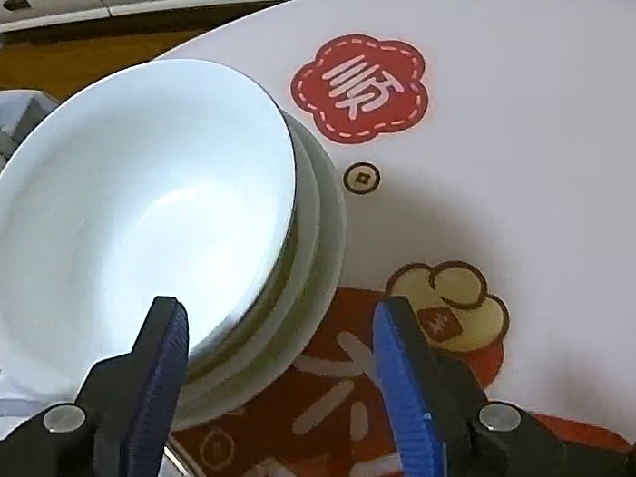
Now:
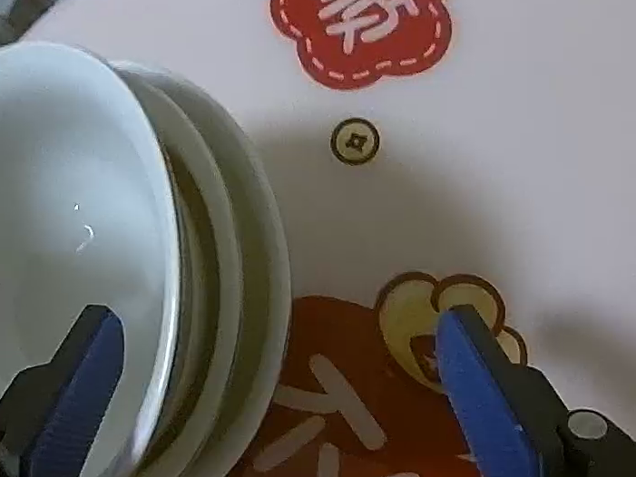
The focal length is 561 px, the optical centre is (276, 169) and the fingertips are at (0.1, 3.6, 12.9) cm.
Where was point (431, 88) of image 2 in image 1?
[417, 140]
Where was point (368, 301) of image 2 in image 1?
[379, 286]
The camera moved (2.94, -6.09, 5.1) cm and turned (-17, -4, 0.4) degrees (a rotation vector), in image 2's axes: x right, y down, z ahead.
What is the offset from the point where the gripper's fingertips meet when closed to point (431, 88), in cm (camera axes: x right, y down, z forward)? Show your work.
In image 1: (417, 140)
Lens distortion: small
With the camera's turn undone = (417, 140) rotated by (17, 4, -0.4) degrees = (469, -39)
Shift in y = -39 − 88 = -127 px
Pixels from centre = -39 − 169 = -208 px
Depth = (focal length × move down − pixels from centre × move ahead) / shift = (561 × (-6.09) − (-208) × 5.1) / (-127) = (-3416.49 − (-1060.8)) / (-127) = -2355.69 / (-127) = 18.5 cm
Right of the camera ≈ 5.3 cm
Down from the camera ≈ -2.8 cm
From the fingertips = (right, down, depth) − fingertips = (5.3, -2.8, 18.5) − (0.1, 3.6, 12.9) = (5.2, -6.4, 5.6) cm
Between the fingers? no
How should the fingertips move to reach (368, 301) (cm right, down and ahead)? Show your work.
In image 1: (379, 286)
Lens distortion: small
With the camera's turn undone = (379, 286) rotated by (17, 4, -0.4) degrees = (418, 117)
Shift in y = 117 − 301 = -184 px
Pixels from centre = 117 − 169 = -52 px
Depth = (focal length × move down − pixels from centre × move ahead) / shift = (561 × (-6.09) − (-52) × 5.1) / (-184) = (-3416.49 − (-265.2)) / (-184) = -3151.29 / (-184) = 17.1 cm
Right of the camera ≈ 2.9 cm
Down from the camera ≈ 4.2 cm
From the fingertips = (right, down, depth) − fingertips = (2.9, 4.2, 17.1) − (0.1, 3.6, 12.9) = (2.8, 0.6, 4.2) cm
Between the fingers? no
